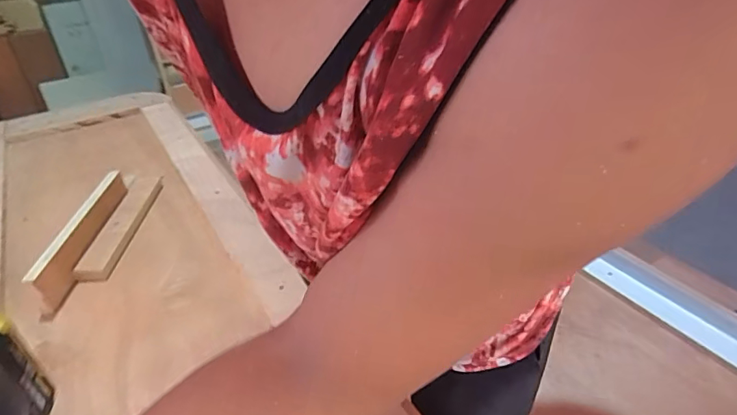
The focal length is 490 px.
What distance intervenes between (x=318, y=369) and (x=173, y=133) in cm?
101.7

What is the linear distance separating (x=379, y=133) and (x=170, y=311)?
2.068 feet

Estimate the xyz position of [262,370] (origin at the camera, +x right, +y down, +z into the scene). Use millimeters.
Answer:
(-66, 100, 301)

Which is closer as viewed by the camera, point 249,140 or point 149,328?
point 249,140

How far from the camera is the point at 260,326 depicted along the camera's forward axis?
659mm

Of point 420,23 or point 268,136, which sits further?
point 268,136

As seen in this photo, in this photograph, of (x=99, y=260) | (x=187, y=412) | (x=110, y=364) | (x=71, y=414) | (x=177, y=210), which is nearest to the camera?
(x=187, y=412)

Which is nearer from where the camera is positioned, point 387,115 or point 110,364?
point 387,115

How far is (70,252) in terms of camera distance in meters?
0.755

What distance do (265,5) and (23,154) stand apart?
116.2cm

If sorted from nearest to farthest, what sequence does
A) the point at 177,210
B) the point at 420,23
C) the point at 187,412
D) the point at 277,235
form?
1. the point at 420,23
2. the point at 187,412
3. the point at 277,235
4. the point at 177,210

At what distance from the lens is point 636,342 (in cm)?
98.5

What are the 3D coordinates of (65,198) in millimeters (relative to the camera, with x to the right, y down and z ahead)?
(-601, -17, 969)

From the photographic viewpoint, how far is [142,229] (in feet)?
2.829

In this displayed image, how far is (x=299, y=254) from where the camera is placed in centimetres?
36.6

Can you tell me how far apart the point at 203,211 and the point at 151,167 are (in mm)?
242

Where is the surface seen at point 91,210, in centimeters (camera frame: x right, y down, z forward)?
(-46.9, 0.5, 82.6)

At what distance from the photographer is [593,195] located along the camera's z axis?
15.9cm

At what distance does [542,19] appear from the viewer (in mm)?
132

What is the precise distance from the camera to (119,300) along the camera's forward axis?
2.376ft

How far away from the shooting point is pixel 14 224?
0.886 metres

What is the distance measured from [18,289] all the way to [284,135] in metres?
0.752

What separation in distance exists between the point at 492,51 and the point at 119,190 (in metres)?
0.918
